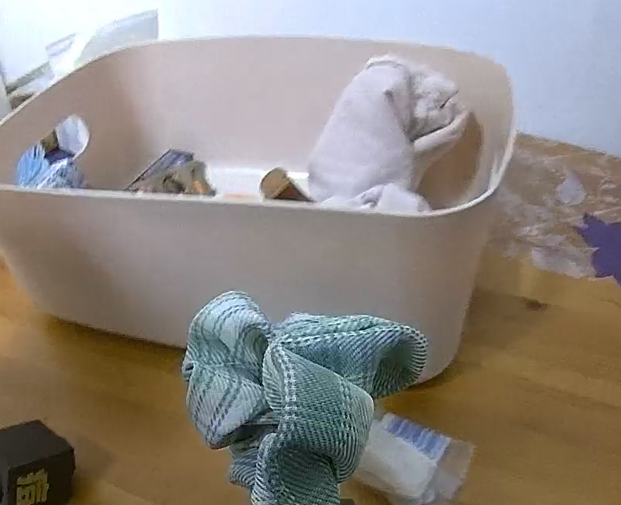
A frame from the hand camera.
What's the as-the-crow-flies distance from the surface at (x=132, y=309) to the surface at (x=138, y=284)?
My estimate is 22 mm.
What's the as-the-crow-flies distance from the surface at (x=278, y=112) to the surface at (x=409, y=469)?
My estimate is 267 mm.
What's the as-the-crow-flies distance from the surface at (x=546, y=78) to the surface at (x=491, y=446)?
My estimate is 344 mm.
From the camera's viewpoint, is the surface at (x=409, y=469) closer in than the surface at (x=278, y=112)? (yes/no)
Yes.
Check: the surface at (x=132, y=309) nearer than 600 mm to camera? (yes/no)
Yes.
